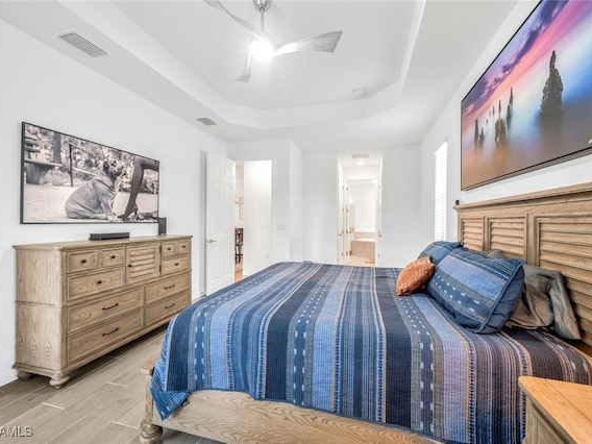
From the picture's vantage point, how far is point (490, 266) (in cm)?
133

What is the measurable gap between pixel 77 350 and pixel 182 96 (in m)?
2.66

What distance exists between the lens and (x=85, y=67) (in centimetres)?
240

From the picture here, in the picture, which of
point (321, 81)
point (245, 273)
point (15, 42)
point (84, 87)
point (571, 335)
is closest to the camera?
point (571, 335)

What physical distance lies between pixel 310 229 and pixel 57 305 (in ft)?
13.7

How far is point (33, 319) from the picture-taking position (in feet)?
6.23

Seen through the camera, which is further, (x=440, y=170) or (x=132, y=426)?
(x=440, y=170)

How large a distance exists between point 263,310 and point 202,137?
3.55 m

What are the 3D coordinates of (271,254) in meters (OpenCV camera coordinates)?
(-0.46, 0.60, 4.74)

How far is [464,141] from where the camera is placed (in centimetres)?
244

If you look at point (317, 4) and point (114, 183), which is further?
point (114, 183)

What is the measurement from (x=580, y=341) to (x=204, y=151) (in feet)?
14.4

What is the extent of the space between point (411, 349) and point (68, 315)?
2299 millimetres

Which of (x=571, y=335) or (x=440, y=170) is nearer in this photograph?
(x=571, y=335)

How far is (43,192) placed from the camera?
2072 mm

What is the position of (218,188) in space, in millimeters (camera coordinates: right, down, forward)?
(-1283, -559, 4257)

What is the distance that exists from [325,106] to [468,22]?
6.92 ft

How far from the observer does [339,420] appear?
1.19m

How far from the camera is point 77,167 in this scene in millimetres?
2318

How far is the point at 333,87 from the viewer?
3.34 metres

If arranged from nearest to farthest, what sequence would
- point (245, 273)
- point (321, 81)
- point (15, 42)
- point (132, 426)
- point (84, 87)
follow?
point (132, 426) → point (15, 42) → point (84, 87) → point (321, 81) → point (245, 273)

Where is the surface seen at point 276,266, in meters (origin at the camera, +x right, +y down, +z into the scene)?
(-0.21, 0.48, 2.80)

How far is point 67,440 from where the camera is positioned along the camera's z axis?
55.9 inches
